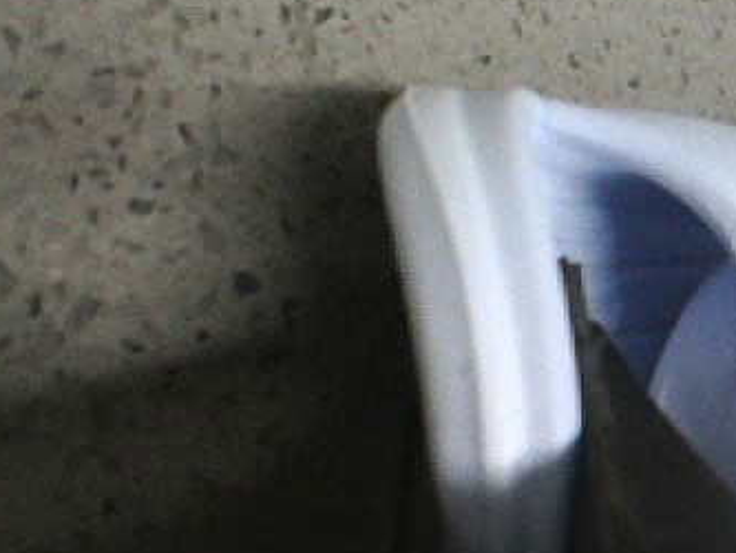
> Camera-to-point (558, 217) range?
142 mm
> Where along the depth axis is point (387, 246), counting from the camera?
139 mm
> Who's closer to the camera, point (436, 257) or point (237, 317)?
Point (436, 257)
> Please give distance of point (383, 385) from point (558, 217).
47 mm
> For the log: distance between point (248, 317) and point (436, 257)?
30 mm
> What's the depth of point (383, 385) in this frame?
106 mm
